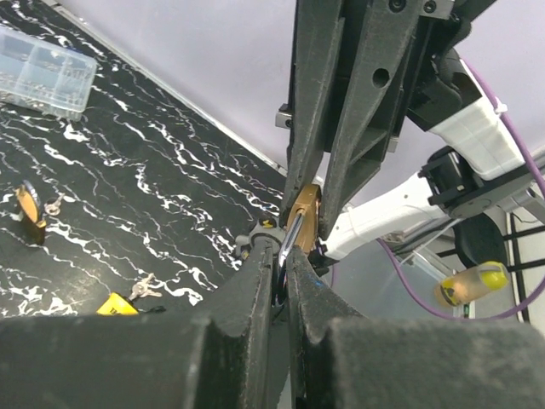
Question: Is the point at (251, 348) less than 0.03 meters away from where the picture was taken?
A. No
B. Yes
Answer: A.

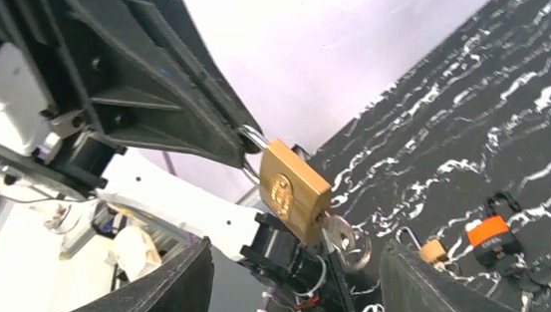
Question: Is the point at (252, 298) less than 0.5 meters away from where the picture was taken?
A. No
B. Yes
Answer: A.

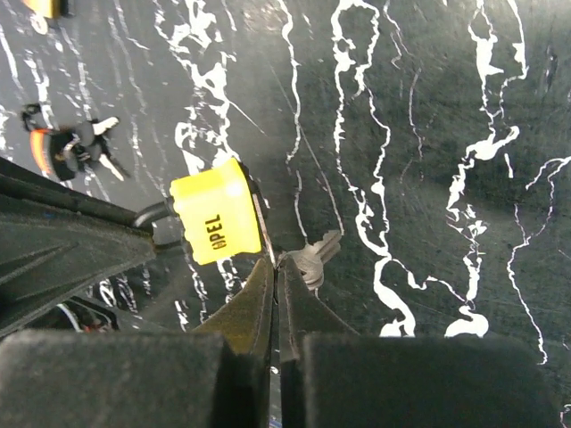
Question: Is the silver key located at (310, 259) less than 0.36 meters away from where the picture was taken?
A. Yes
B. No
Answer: A.

